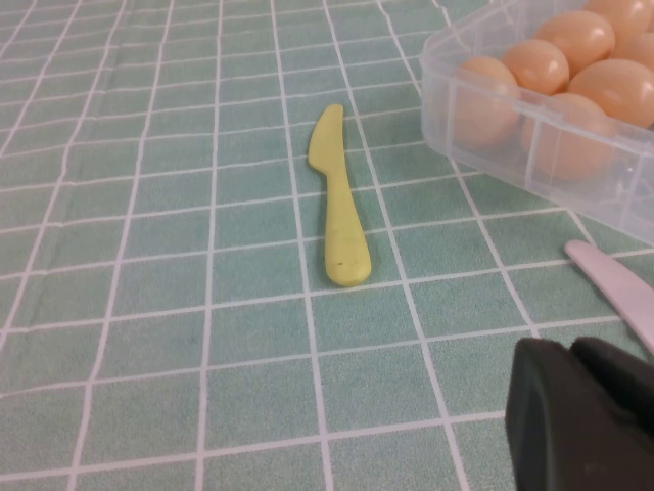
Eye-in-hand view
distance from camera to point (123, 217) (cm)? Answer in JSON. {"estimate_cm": 37.0}
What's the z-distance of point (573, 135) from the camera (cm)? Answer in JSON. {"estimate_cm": 29.1}
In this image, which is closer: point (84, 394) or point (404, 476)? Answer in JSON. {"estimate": "point (404, 476)"}
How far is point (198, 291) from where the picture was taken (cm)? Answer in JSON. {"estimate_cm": 31.6}
